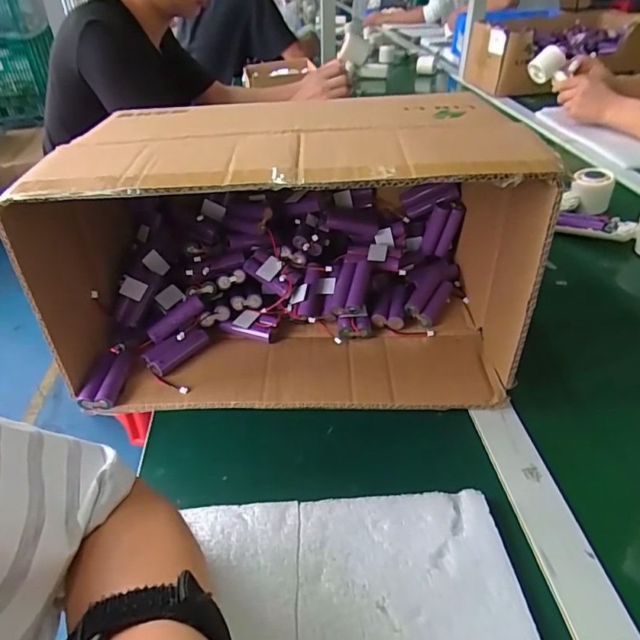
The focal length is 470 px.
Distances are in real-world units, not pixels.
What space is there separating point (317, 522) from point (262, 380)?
5.99 inches

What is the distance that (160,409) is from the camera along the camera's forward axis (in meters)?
0.457

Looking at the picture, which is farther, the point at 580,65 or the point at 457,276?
the point at 580,65

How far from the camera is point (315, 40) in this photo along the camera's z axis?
1570mm

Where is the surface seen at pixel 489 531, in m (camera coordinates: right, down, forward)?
(0.120, 0.150, 0.349)

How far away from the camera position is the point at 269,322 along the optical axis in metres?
0.529

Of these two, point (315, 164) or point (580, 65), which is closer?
point (315, 164)

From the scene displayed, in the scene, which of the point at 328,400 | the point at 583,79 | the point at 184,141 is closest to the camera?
the point at 184,141

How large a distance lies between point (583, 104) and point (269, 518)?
110.8 centimetres

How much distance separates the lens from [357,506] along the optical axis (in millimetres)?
366

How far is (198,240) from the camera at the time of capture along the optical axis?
55.0 centimetres

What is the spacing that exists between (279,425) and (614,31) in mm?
1556

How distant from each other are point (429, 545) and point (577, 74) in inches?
44.89

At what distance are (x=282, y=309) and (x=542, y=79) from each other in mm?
948

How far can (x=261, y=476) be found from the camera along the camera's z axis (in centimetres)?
41.1

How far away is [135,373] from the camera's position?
48.7 cm

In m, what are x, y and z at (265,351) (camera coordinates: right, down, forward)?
(-0.059, 0.034, 0.504)

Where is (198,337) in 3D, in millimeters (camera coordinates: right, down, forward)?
(-131, 19, 505)

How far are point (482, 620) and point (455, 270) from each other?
1.284ft

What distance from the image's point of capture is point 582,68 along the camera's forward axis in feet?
3.603

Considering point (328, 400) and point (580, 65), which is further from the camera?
point (580, 65)

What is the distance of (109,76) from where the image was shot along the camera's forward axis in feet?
2.899

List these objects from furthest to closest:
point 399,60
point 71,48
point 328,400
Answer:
point 399,60
point 71,48
point 328,400
